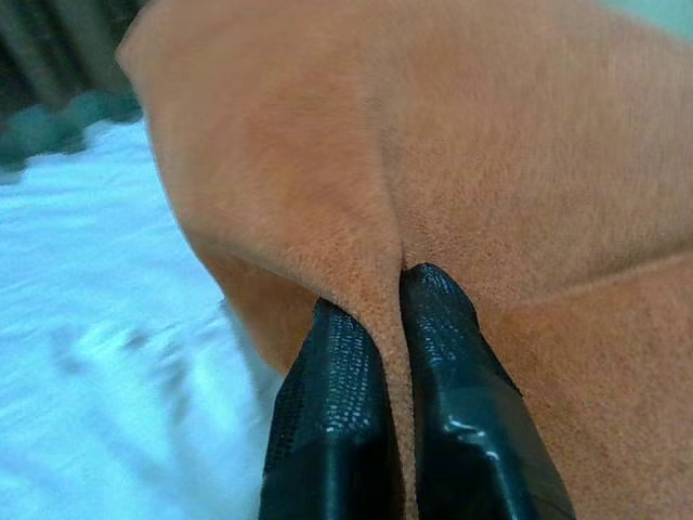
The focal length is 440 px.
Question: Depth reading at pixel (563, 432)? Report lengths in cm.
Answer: around 8.2 cm

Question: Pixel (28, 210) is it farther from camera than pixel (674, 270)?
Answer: yes

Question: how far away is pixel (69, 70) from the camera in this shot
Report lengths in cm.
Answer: around 92.3 cm

